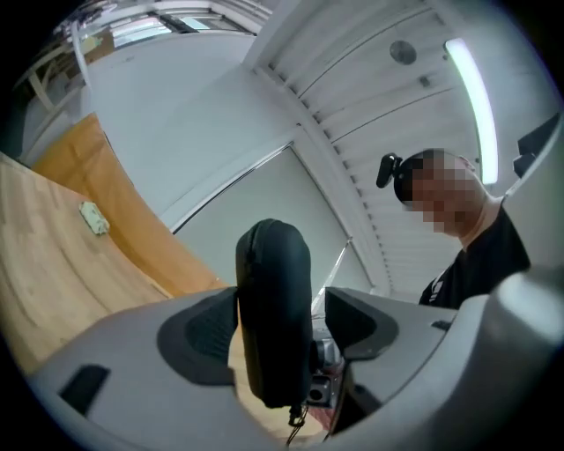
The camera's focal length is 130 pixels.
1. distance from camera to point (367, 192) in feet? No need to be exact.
6 ft.
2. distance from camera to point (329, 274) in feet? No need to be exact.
6 ft.
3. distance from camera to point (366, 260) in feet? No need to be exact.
7 ft.
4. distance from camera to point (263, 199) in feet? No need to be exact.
4 ft.
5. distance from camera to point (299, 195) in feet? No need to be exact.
5 ft.
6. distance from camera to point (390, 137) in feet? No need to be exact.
3 ft.
